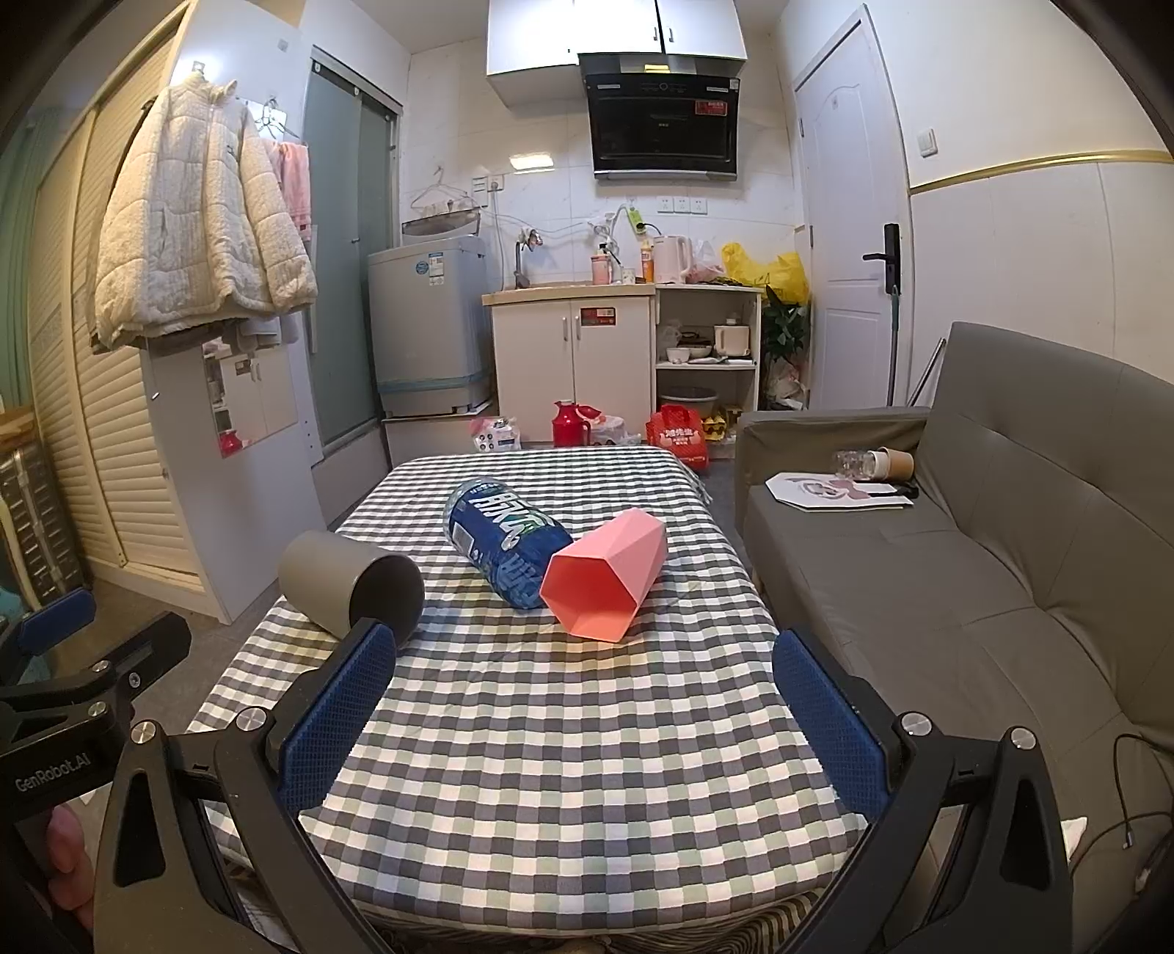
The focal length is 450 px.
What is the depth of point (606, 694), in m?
0.243
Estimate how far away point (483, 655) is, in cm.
27.9
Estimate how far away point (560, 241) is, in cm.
207.0
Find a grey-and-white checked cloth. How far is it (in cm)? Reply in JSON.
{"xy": [536, 780], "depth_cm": 19.1}
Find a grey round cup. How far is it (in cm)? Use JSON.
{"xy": [336, 581], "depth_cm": 24.9}
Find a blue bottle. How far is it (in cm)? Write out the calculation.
Position in the image: (511, 541)
Endpoints: (481, 572), (528, 505)
Size in pixels = sqrt((528 - 481)^2 + (572 - 505)^2) = 82 px
Physical size ≈ 5.8 cm
Depth = focal length * physical size / size in pixels = 450 * 5.8 / 82 = 31.8 cm
